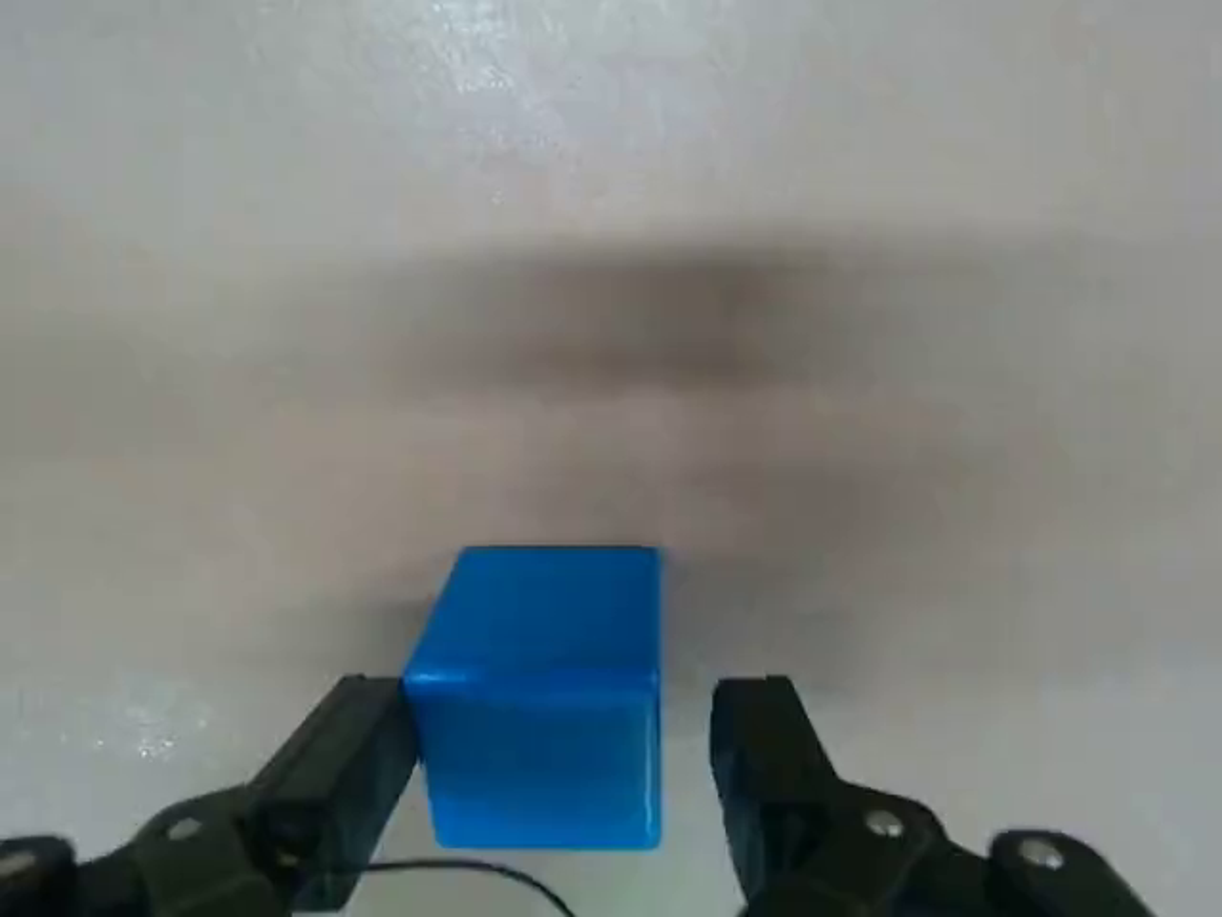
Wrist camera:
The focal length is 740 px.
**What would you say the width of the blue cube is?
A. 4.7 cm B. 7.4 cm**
A

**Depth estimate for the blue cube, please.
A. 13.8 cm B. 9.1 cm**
A

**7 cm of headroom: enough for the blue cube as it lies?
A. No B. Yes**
B

